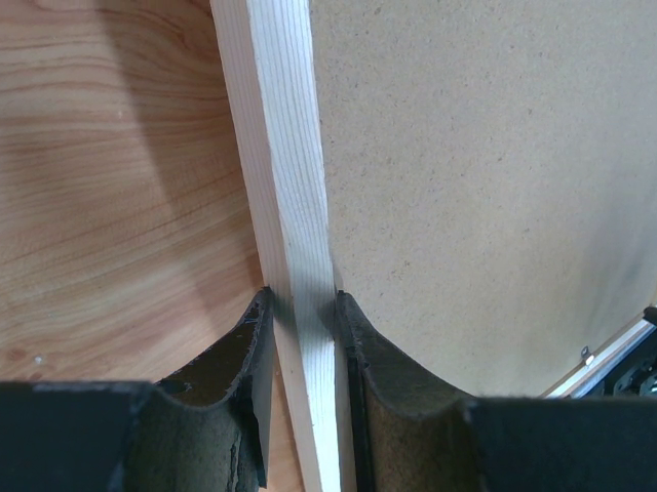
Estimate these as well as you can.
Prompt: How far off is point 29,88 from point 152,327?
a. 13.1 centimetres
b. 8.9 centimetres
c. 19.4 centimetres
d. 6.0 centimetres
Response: b

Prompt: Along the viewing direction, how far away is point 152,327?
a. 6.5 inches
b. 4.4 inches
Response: a

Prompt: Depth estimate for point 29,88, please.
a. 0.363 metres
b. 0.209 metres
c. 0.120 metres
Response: c

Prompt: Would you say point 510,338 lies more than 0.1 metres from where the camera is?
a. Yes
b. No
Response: a

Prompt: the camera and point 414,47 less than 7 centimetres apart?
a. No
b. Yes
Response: a

